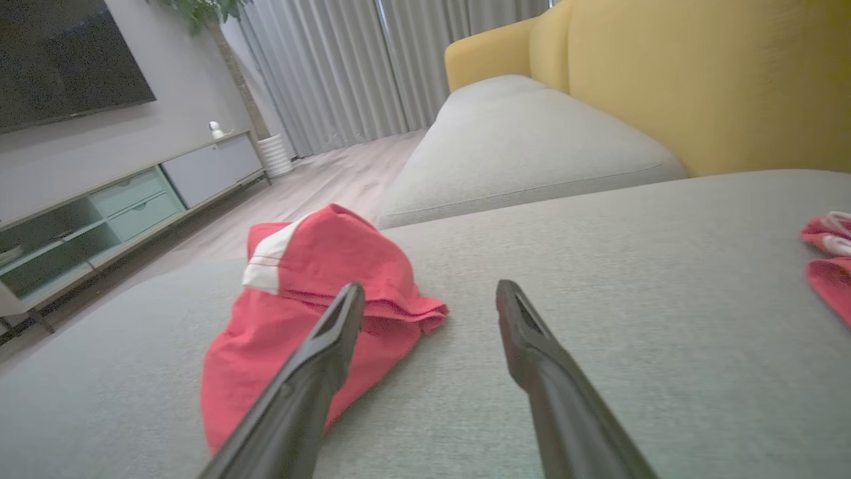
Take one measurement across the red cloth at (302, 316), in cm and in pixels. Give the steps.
Actual size ≈ 15.0 cm
Edges: (202, 408), (387, 239)
Size in the image = √((387 - 202)² + (408 - 239)²) = 251 px
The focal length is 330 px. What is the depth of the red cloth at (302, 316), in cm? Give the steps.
Distance from the camera = focal length · actual size / size in the image = 330 · 15.0 / 251 = 19.7 cm
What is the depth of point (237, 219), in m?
2.23
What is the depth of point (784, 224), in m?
0.25
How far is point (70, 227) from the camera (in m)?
1.57
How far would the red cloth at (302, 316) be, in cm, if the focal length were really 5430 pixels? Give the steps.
Distance from the camera = focal length · actual size / size in the image = 5430 · 15.0 / 251 = 324.5 cm
